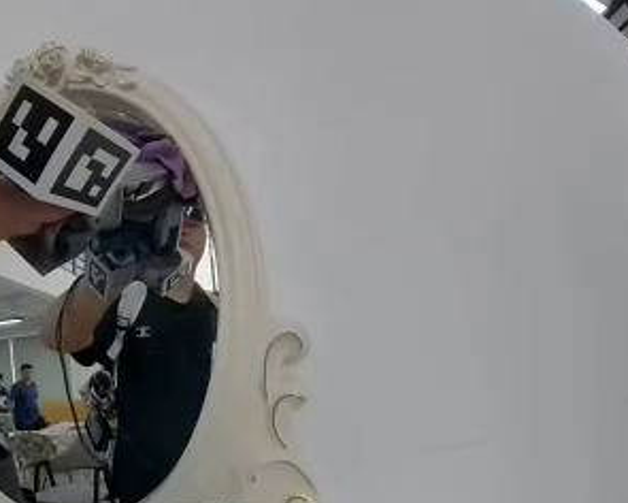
The camera is separated from pixel 433,244 by 384 millimeters.
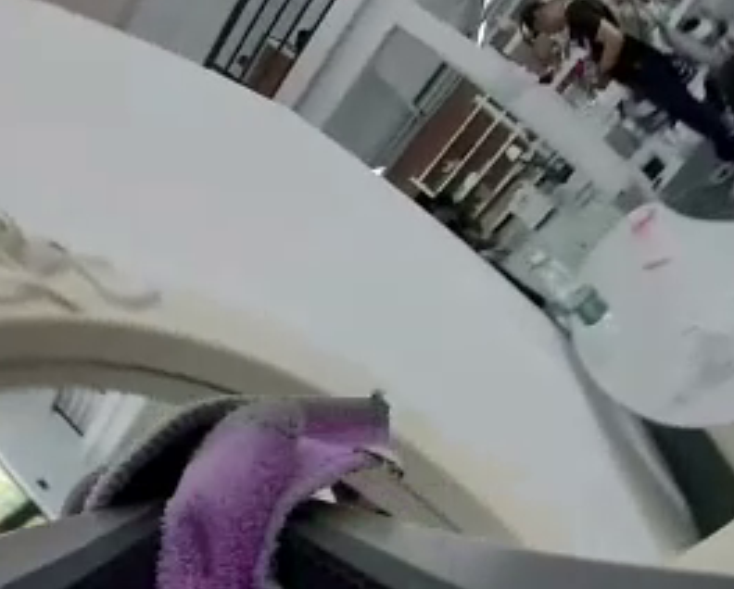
The camera is separated from pixel 68,582 by 50 millimeters.
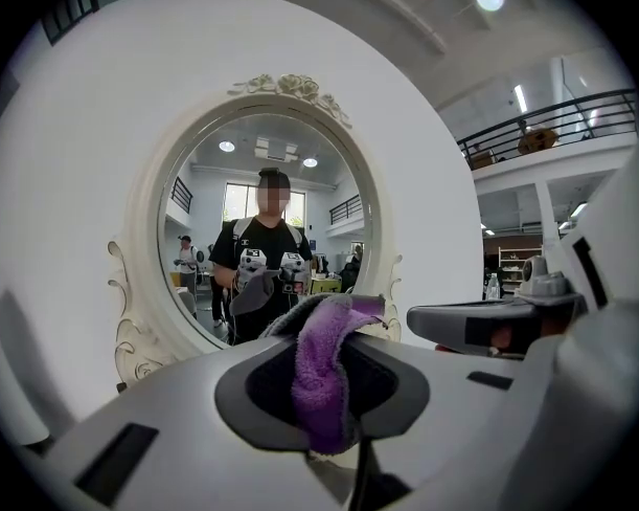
The camera is separated from pixel 221,360 by 58 millimeters.
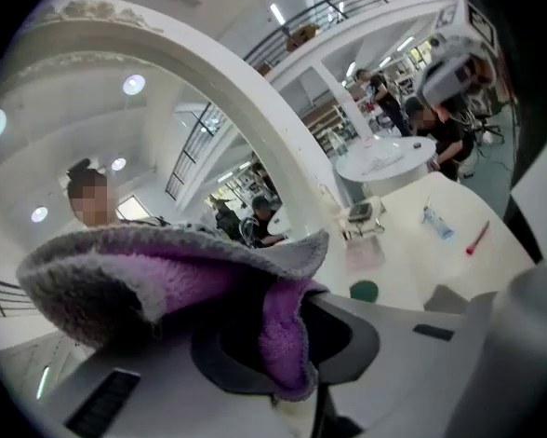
The camera is separated from pixel 343,154 by 987 millimeters.
